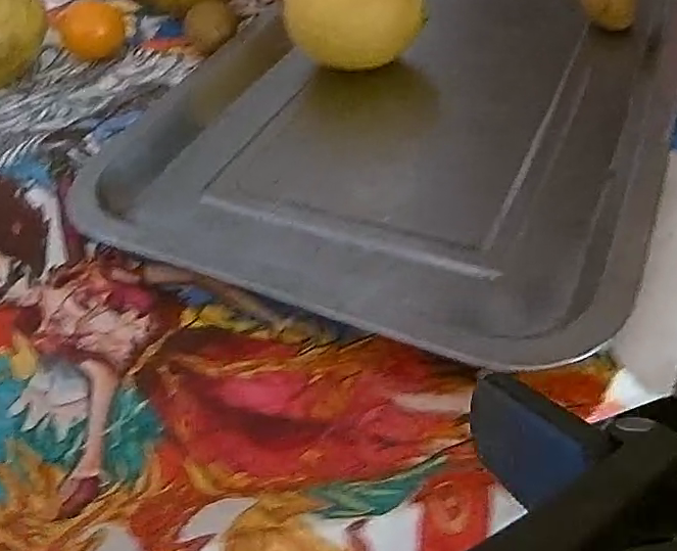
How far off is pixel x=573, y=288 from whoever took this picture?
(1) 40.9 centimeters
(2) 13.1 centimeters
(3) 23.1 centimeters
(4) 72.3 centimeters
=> 3
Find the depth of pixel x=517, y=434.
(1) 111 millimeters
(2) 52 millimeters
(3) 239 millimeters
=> 1
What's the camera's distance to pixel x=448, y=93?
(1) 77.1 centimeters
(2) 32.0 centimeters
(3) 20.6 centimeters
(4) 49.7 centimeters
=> 2
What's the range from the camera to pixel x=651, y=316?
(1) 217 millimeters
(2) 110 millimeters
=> 1
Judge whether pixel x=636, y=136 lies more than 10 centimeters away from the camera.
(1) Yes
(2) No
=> 1
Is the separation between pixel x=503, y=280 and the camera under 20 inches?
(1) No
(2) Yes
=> 2
